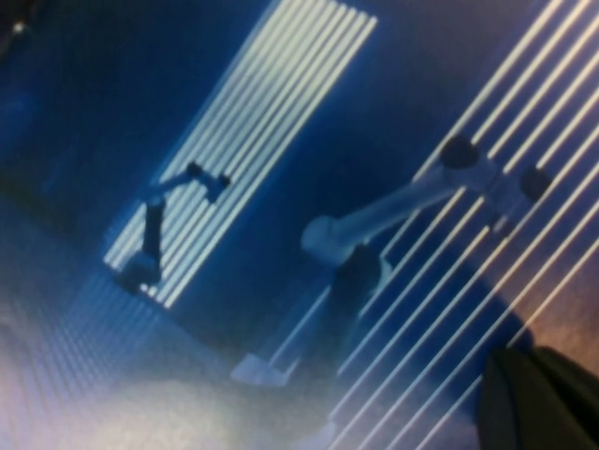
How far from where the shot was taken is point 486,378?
0.114 meters

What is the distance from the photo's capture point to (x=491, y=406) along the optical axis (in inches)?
4.31

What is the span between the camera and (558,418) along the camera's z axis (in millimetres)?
87

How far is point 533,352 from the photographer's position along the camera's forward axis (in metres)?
0.114

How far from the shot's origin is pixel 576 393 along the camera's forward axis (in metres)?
0.095

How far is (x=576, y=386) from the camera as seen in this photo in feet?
0.317
